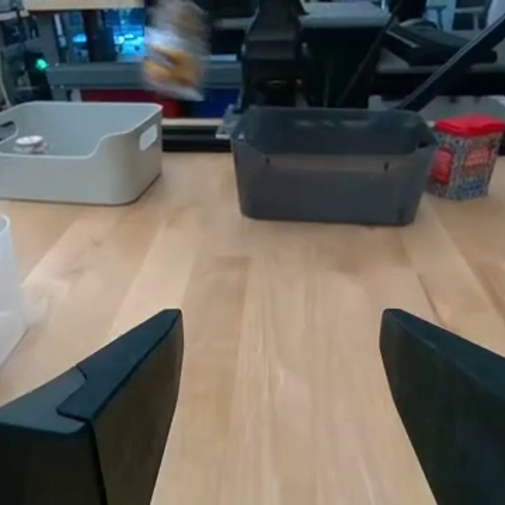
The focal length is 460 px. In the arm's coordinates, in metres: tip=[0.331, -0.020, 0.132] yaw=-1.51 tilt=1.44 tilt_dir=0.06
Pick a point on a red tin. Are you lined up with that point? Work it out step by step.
Red tin: pixel (465, 155)
Going straight down, the gripper lands: below the picture
Error right in the picture ~ 0.225 m
Error up in the picture ~ 0.376 m
Picture right, in the arm's axes = (cos(yaw), sin(yaw)) = (cos(-1.51), sin(-1.51)) = (0.061, -0.998)
Picture up, in the arm's axes = (-sin(yaw), cos(yaw)) = (0.998, 0.061)
Move = error right * picture right + error up * picture up = 0.225 * (0.061, -0.998) + 0.376 * (0.998, 0.061) = (0.389, -0.202) m
Target = tip + move = (0.331, -0.020) + (0.389, -0.202) = (0.720, -0.222) m
Distance to move = sqrt(0.389**2 + (-0.202)**2) = 0.438 m
Lined up (within 0.02 m)? 0.438 >= 0.02, so no
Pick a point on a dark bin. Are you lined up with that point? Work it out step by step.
Dark bin: pixel (331, 166)
Going straight down, the gripper lands: below the picture
Error right in the picture ~ 0.076 m
Error up in the picture ~ 0.323 m
Picture right, in the arm's axes = (cos(yaw), sin(yaw)) = (cos(-1.51), sin(-1.51)) = (0.061, -0.998)
Picture up, in the arm's axes = (-sin(yaw), cos(yaw)) = (0.998, 0.061)
Move = error right * picture right + error up * picture up = 0.076 * (0.061, -0.998) + 0.323 * (0.998, 0.061) = (0.327, -0.056) m
Target = tip + move = (0.331, -0.020) + (0.327, -0.056) = (0.658, -0.076) m
Distance to move = sqrt(0.327**2 + (-0.056)**2) = 0.332 m
Lined up (within 0.02 m)? 0.332 >= 0.02, so no
